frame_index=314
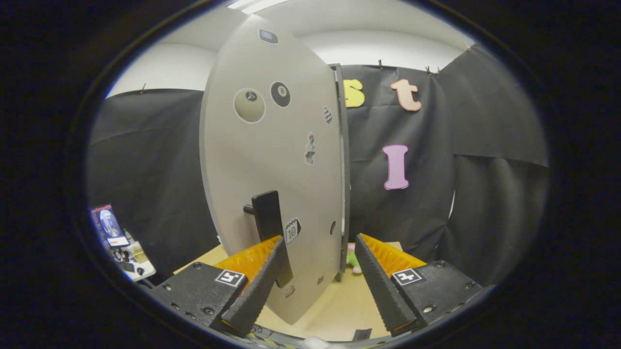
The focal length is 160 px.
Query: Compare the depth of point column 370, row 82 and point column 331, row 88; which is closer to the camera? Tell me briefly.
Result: Point column 331, row 88 is closest.
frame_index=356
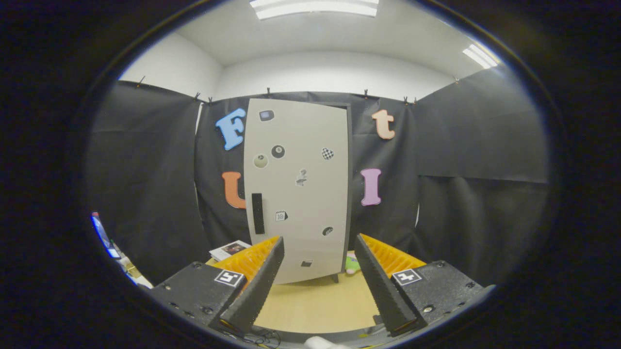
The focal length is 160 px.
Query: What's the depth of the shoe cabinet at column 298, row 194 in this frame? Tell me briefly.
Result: Roughly 504 mm.
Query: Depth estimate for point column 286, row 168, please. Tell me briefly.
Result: 485 mm, roughly.
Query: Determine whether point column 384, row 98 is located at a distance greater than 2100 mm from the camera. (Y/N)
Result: N.
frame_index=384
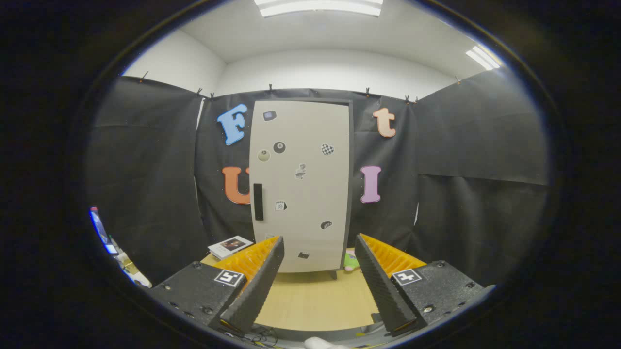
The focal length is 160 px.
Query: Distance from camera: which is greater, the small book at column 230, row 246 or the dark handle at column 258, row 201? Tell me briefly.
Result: My answer is the small book.
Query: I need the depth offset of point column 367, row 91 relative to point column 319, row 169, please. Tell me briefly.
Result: 576 mm more distance.
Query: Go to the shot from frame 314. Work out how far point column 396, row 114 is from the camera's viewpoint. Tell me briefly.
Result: About 838 mm.
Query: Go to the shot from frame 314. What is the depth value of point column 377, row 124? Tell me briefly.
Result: Looks like 885 mm.
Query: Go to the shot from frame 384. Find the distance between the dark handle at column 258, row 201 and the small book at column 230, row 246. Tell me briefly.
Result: My estimate is 542 mm.
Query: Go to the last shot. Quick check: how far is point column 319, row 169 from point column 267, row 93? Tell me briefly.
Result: Just about 1000 mm.
